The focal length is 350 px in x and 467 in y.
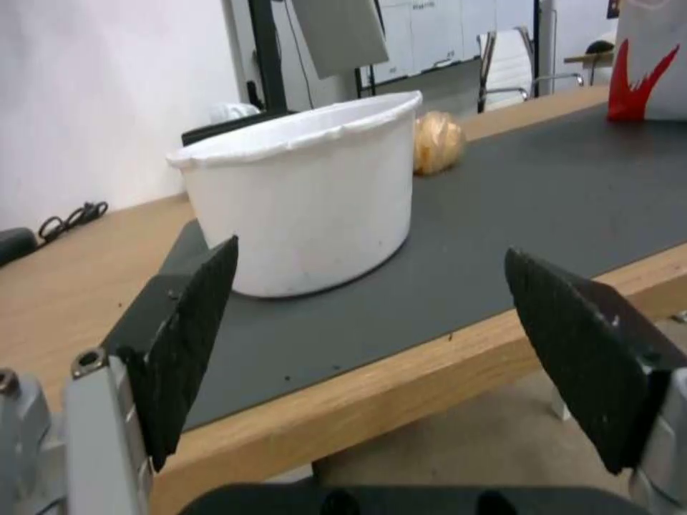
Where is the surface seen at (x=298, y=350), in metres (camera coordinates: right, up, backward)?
(-0.029, -0.045, -0.227)

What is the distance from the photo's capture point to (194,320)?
0.321ft

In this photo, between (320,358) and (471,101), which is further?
(471,101)

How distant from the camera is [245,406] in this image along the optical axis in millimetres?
197

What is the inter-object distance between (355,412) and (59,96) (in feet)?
2.617

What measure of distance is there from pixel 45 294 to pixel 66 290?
0.085 feet

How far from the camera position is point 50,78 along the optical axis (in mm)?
662

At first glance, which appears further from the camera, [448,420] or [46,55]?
[448,420]

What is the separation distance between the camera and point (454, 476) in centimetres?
104.6

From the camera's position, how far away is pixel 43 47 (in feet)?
2.132

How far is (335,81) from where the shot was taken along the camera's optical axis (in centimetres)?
288.5

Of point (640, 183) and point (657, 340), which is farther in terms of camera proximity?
point (640, 183)

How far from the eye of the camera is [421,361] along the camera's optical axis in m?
0.202

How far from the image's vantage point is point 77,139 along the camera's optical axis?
69.5 centimetres

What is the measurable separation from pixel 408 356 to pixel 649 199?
0.846ft

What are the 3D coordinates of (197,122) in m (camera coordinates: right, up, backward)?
(-0.310, 0.218, -0.740)

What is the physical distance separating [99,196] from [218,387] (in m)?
0.694
